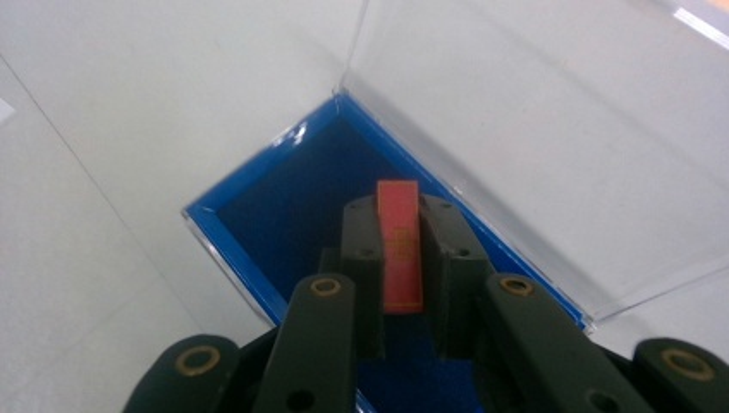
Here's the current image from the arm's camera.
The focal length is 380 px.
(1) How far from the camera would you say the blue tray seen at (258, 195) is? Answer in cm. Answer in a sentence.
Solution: It's about 14.9 centimeters away.
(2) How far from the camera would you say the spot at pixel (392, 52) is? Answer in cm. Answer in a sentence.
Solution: It's about 19.2 centimeters away.
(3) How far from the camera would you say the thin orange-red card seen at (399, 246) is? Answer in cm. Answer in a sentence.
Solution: It's about 9.5 centimeters away.
